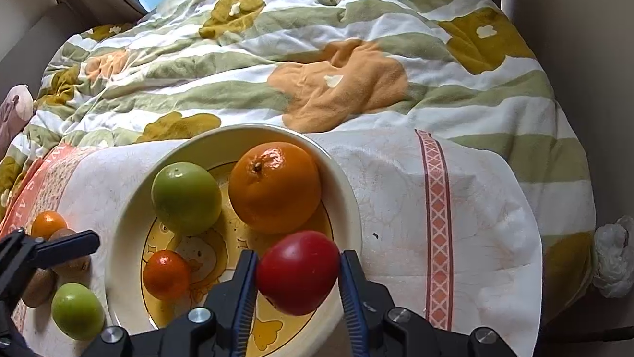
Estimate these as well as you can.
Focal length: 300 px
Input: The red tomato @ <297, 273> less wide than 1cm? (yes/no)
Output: no
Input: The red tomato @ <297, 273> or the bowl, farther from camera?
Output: the bowl
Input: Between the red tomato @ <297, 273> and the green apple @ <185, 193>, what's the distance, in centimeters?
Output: 12cm
